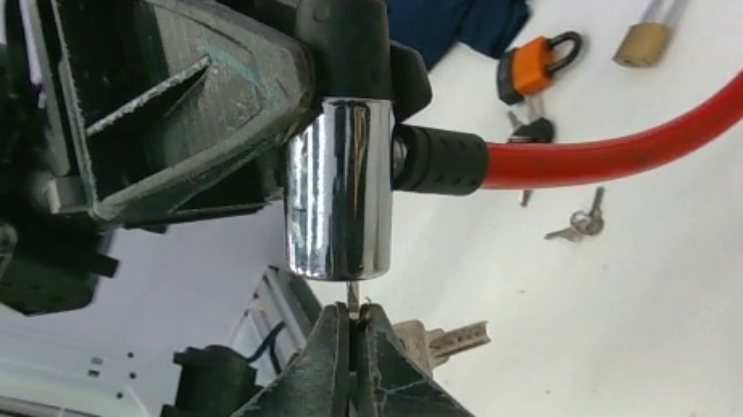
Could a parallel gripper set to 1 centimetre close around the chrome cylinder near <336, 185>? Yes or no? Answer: No
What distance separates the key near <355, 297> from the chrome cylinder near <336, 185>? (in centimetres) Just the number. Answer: 2.6
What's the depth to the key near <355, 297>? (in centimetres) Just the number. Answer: 13.9
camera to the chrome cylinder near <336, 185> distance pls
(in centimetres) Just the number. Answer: 12.9
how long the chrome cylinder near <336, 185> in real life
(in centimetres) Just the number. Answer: 3.7
